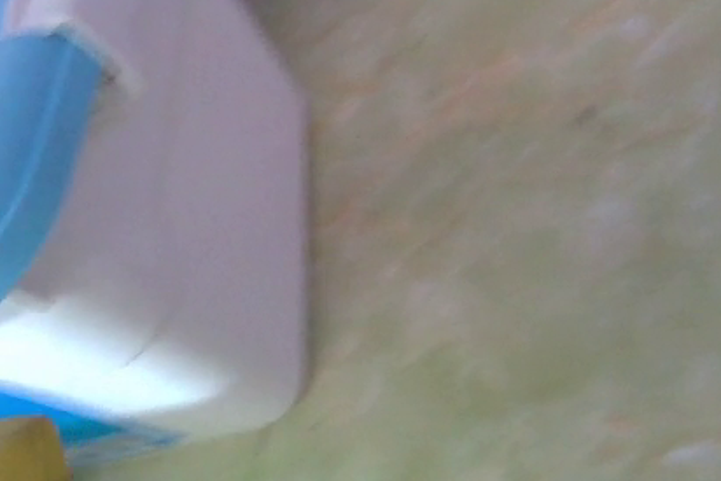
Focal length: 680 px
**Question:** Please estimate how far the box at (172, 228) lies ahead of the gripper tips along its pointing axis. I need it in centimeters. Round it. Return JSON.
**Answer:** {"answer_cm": 12}

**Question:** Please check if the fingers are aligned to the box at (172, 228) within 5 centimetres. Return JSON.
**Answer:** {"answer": false}

